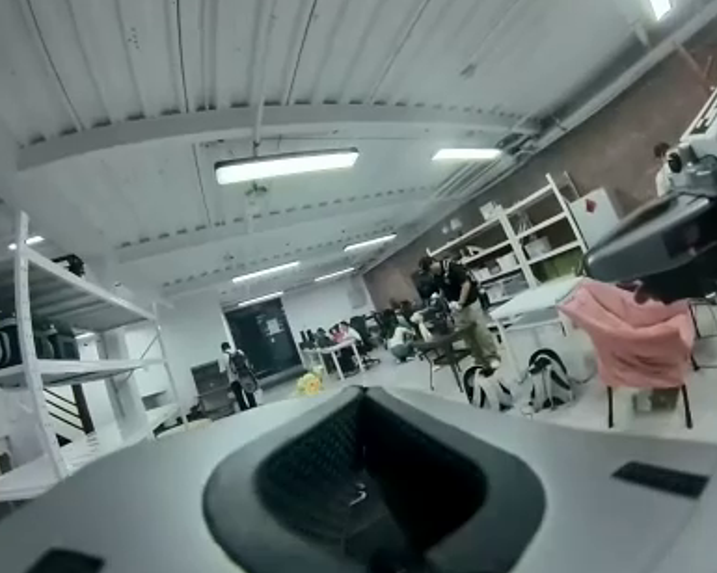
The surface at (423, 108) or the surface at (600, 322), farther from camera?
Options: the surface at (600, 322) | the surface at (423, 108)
the surface at (423, 108)

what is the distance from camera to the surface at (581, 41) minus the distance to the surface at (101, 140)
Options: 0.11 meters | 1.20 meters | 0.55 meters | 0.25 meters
0.55 meters

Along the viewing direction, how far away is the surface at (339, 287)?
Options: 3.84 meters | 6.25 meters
6.25 meters

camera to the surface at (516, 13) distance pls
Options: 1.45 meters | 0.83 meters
1.45 meters

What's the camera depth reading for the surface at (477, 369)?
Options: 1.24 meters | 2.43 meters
2.43 meters

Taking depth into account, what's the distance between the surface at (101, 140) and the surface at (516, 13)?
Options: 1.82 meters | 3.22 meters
3.22 meters

